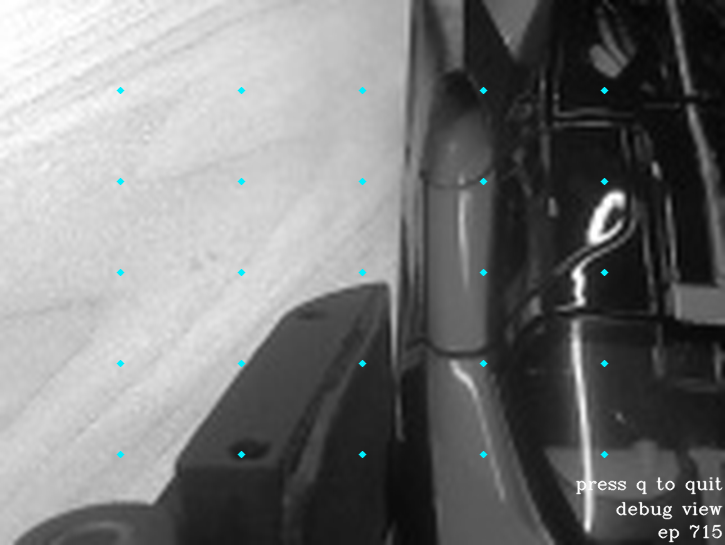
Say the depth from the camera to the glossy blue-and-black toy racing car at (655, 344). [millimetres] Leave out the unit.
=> 88
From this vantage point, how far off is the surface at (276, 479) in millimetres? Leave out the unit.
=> 69
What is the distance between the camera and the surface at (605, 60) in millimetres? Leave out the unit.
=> 108
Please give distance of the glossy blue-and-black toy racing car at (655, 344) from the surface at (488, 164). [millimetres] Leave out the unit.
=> 26
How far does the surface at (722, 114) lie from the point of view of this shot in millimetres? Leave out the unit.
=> 102
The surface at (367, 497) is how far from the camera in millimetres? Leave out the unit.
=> 86
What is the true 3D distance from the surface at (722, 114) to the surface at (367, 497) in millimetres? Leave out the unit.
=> 56
